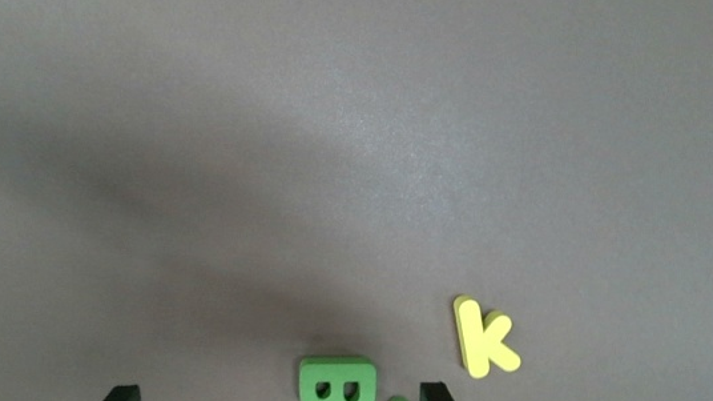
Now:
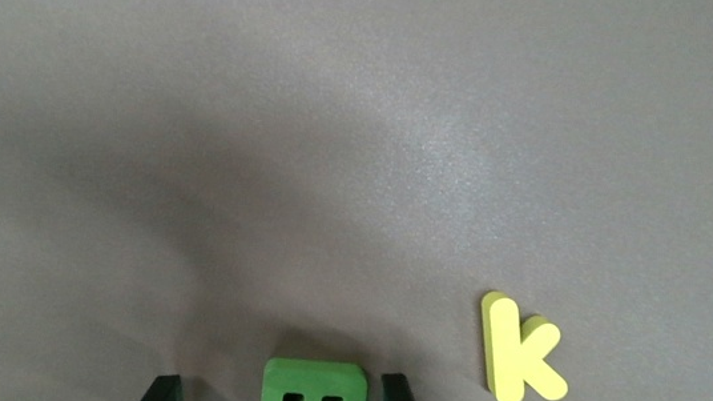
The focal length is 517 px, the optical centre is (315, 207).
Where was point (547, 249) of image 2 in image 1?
[497, 262]
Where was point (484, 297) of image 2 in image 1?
[455, 300]
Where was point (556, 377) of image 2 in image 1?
[512, 354]
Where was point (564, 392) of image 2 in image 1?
[519, 364]
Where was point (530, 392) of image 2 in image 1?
[493, 366]
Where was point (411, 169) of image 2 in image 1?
[394, 213]
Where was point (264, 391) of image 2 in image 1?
[300, 381]
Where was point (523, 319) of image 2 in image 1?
[484, 314]
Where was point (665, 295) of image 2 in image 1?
[587, 287]
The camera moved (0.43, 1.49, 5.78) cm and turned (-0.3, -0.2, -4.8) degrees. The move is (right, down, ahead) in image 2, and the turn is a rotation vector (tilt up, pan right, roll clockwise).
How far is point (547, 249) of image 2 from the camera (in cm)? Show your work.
Match in image 1: (497, 262)
Lens distortion: small
Without the rotation = (497, 262) rotated by (0.3, 0.2, 4.8) degrees = (494, 274)
Parallax in x = 494 - 547 = -53 px
Pixels from centre = 494 - 315 = 179 px
Depth = (focal length × move right - pixels from centre × move ahead) / parallax = (517 × 0.43 - 179 × 5.78) / (-53) = (222.31 - 1034.62) / (-53) = -812.31 / (-53) = 15.3 cm
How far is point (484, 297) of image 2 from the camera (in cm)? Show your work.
Match in image 1: (455, 300)
Lens distortion: small
Without the rotation = (455, 300) rotated by (0.3, 0.2, 4.8) degrees = (449, 309)
Parallax in x = 449 - 484 = -35 px
Pixels from centre = 449 - 315 = 134 px
Depth = (focal length × move right - pixels from centre × move ahead) / parallax = (517 × 0.43 - 134 × 5.78) / (-35) = (222.31 - 774.52) / (-35) = -552.21 / (-35) = 15.8 cm
